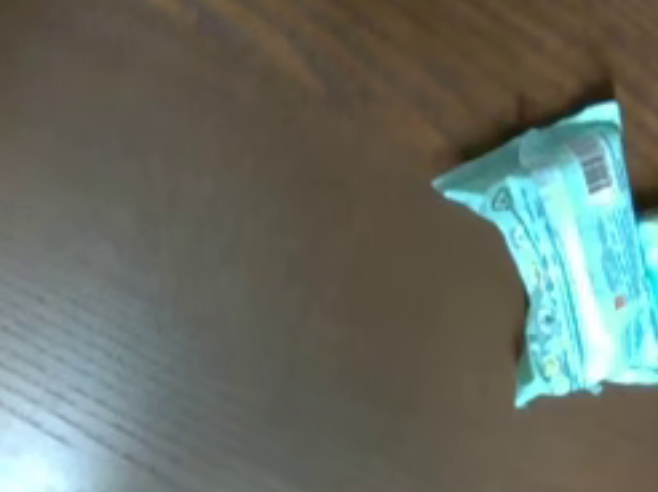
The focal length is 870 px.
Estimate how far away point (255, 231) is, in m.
0.362
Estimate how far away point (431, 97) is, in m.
0.365
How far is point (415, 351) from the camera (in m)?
0.385
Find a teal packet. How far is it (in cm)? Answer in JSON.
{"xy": [544, 185], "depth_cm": 34.5}
